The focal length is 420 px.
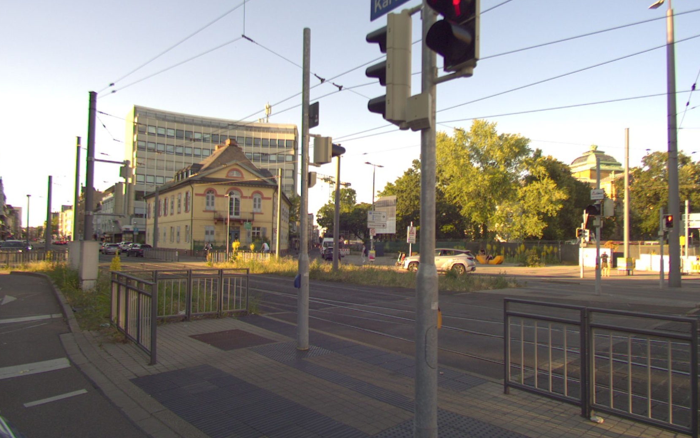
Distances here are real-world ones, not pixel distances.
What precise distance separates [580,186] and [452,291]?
76.1 metres

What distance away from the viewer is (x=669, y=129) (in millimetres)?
20988

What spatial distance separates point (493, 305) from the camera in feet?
38.2

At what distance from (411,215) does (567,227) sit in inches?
1105

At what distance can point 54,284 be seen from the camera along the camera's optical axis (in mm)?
13344

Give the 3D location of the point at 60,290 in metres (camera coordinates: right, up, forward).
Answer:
(-8.72, -2.09, 12.47)

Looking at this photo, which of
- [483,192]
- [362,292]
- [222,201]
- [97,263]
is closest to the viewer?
[97,263]

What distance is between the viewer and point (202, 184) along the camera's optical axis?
165 ft

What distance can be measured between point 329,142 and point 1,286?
48.8ft

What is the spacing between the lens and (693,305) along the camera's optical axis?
40.0 feet

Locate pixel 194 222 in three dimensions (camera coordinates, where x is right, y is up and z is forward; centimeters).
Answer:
(-1864, -39, 5003)

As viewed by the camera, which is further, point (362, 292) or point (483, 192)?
point (483, 192)

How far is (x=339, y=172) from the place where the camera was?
21.1m

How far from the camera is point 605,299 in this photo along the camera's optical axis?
43.7 feet

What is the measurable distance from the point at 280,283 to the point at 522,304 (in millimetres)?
9232

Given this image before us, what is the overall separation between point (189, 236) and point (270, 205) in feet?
34.5

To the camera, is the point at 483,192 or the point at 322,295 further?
the point at 483,192

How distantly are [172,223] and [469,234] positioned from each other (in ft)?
146

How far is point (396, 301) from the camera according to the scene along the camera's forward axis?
12.0m

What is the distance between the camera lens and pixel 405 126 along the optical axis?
10.2 feet

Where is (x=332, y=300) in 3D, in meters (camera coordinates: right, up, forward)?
(-0.52, -2.28, 12.11)

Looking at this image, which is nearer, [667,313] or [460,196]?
[667,313]

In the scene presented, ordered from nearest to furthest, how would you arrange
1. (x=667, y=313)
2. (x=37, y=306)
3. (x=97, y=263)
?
1. (x=37, y=306)
2. (x=667, y=313)
3. (x=97, y=263)
